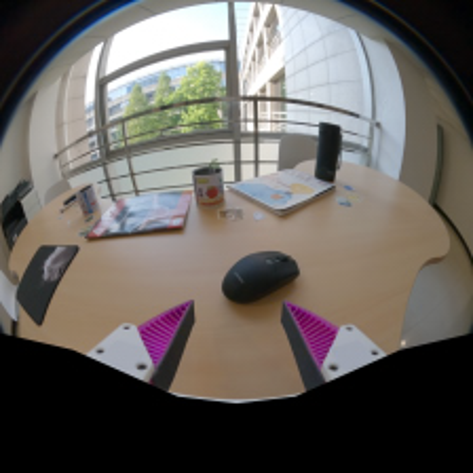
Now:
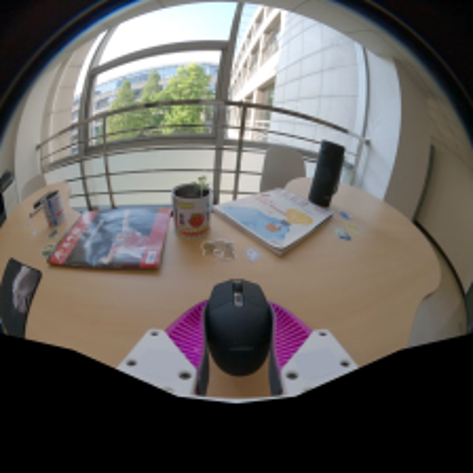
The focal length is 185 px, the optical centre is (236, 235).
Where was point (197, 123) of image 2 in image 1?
[215, 119]
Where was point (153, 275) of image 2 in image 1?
[178, 233]
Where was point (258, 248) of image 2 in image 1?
[263, 211]
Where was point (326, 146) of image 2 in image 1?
[323, 127]
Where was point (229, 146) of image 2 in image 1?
[245, 139]
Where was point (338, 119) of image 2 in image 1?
[349, 104]
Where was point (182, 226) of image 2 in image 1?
[201, 198]
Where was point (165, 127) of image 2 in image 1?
[184, 126]
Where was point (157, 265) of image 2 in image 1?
[181, 226]
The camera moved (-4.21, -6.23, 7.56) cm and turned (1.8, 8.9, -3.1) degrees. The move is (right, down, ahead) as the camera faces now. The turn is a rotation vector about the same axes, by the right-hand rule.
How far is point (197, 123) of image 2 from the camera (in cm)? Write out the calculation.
In image 1: (215, 119)
Lens distortion: too large to triangulate
Depth ≈ 138.8 cm
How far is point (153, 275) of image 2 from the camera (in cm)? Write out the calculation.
In image 1: (178, 233)
Lens distortion: too large to triangulate
Depth ≈ 25.9 cm
